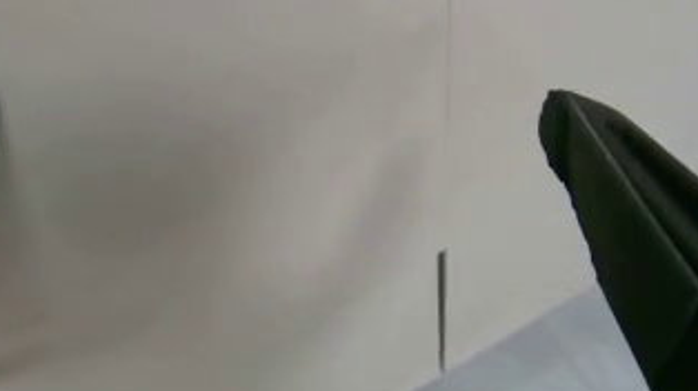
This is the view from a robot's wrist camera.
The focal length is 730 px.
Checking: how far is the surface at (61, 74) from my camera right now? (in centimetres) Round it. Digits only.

16

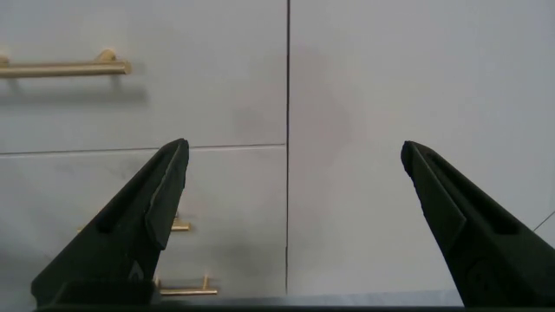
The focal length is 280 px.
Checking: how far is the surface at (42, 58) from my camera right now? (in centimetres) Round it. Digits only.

24

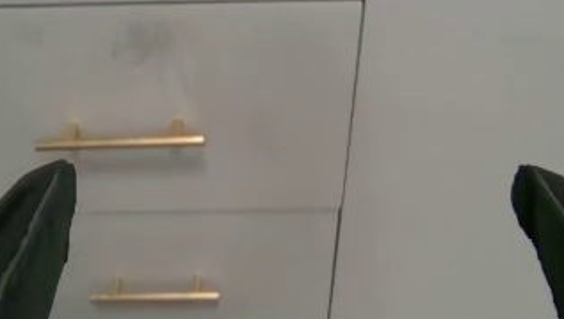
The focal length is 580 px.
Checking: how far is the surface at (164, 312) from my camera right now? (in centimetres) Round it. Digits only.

78

